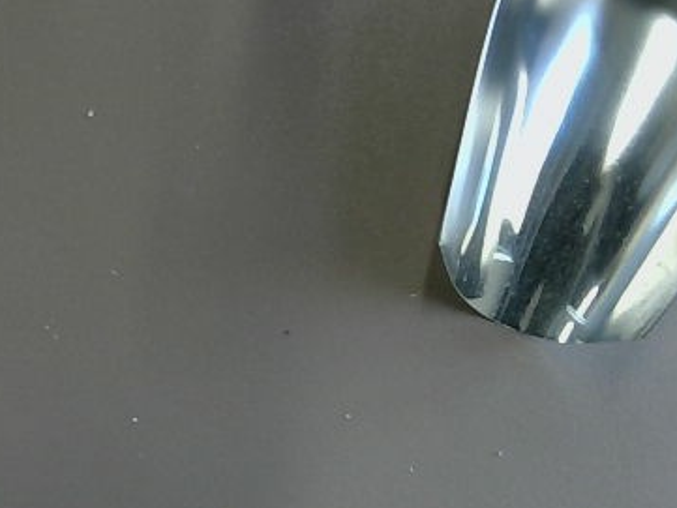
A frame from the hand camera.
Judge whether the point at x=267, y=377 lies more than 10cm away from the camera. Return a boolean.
true
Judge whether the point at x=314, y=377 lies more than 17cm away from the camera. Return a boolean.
true
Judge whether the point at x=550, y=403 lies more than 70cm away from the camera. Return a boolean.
false
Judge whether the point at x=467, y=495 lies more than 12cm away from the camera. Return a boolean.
true
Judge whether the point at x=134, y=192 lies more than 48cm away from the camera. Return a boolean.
false
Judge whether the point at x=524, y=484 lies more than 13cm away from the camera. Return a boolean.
true
